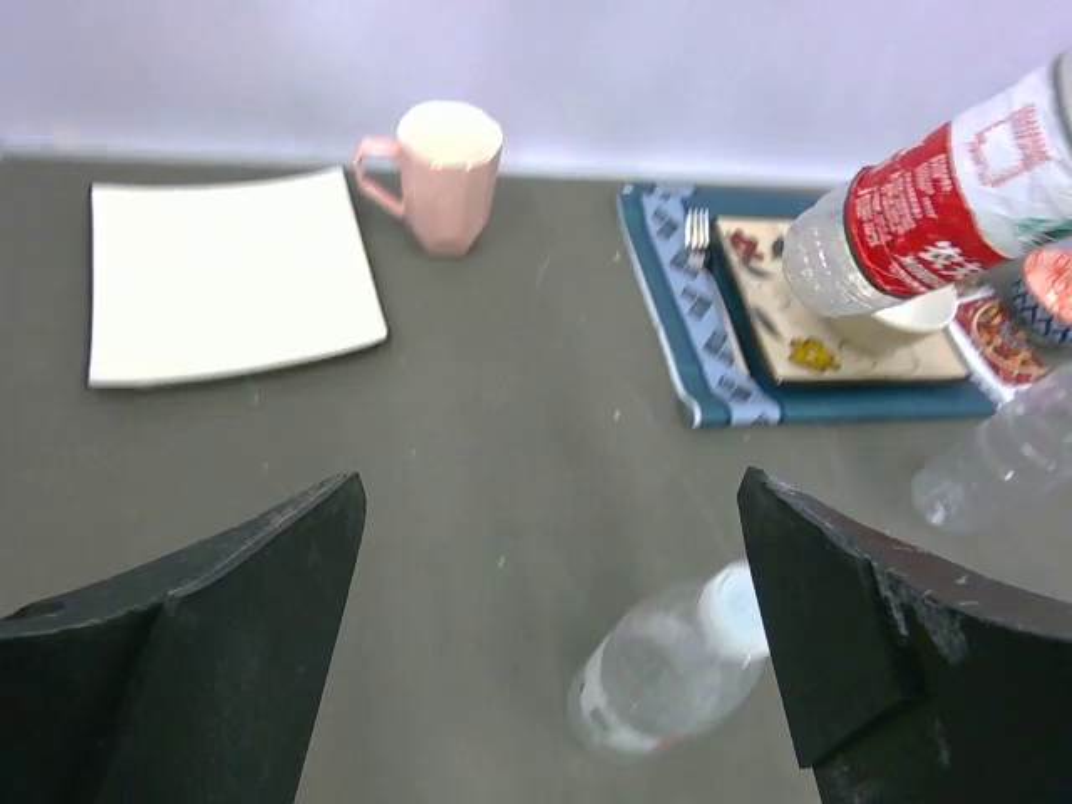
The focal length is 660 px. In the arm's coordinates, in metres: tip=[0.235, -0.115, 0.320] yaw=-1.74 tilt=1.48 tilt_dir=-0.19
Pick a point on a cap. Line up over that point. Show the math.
Cap: pixel (731, 618)
Where the gripper would land: (461, 718)
Error right in the image ≈ 0.082 m
Error up in the image ≈ 0.001 m
Image right, in the arm's axes = (cos(yaw), sin(yaw)) = (cos(-1.74), sin(-1.74)) = (-0.168, -0.986)
Image up, in the arm's axes = (-sin(yaw), cos(yaw)) = (0.986, -0.168)
Move = error right × image right + error up × image up = 0.082 × (-0.168, -0.986) + 0.001 × (0.986, -0.168) = (-0.013, -0.081) m
New position = tip + move = (0.235, -0.115) + (-0.013, -0.081) = (0.222, -0.196) m
Distance to move = √((-0.013)² + (-0.081)²) = 0.082 m
Lined up before the move (within 0.02 m)? 0.082 ≥ 0.02, so no
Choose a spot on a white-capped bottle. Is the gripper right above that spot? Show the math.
White-capped bottle: pixel (682, 657)
Where the gripper would land: (461, 718)
Error right in the image ≈ 0.079 m
Error up in the image ≈ -0.002 m
Image right, in the arm's axes = (cos(yaw), sin(yaw)) = (cos(-1.74), sin(-1.74)) = (-0.168, -0.986)
Image up, in the arm's axes = (-sin(yaw), cos(yaw)) = (0.986, -0.168)
Move = error right × image right + error up × image up = 0.079 × (-0.168, -0.986) + (-0.002) × (0.986, -0.168) = (-0.015, -0.078) m
New position = tip + move = (0.235, -0.115) + (-0.015, -0.078) = (0.220, -0.193) m
Distance to move = √((-0.015)² + (-0.078)²) = 0.079 m
Lined up (within 0.02 m)? 0.079 ≥ 0.02, so no
